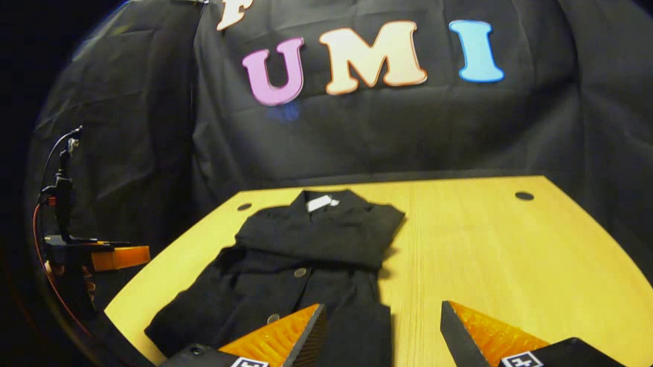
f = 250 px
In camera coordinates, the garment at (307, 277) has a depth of 36.3 cm.
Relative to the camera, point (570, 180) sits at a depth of 63.4 cm.
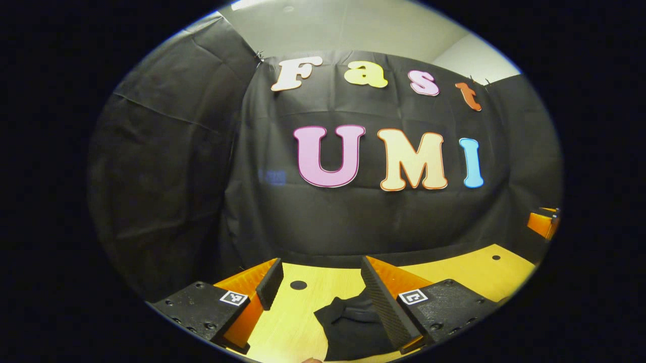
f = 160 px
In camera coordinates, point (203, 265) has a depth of 43.4 cm.
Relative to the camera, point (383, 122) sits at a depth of 61.2 cm.
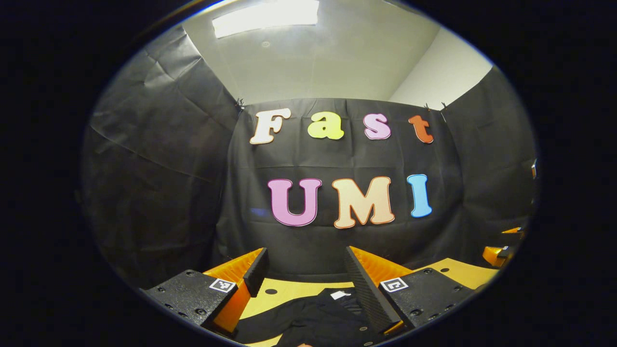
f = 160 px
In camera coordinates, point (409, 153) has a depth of 73.8 cm.
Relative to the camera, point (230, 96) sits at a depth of 88.8 cm.
